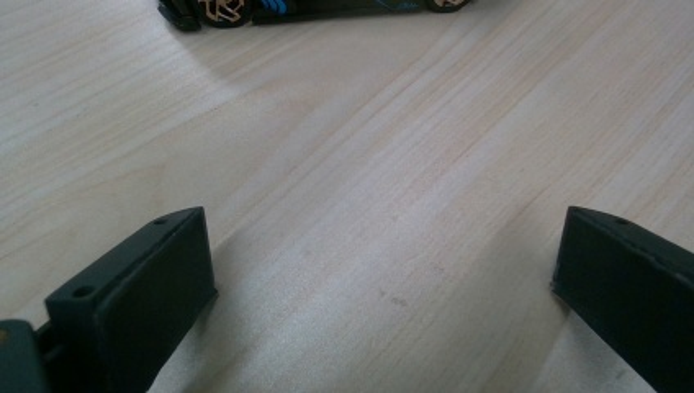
- Which one is farther, camera-wise: the surface at (x=159, y=284) or the surface at (x=331, y=177)?
- the surface at (x=331, y=177)
- What's the range from the camera to the surface at (x=644, y=115)? A rough figure will do.
- 124 millimetres
- 50 millimetres — is the surface at (x=568, y=318) closer than that to the camera?
- no
- Calculate the distance from the surface at (x=644, y=115) to the surface at (x=159, y=284). A rough figure will do.
- 158 millimetres
- Depth to the surface at (x=293, y=208), please. A rough figure will do.
- 108 millimetres
- Is the surface at (x=392, y=338) at less than 40 millimetres from the camera?
- no
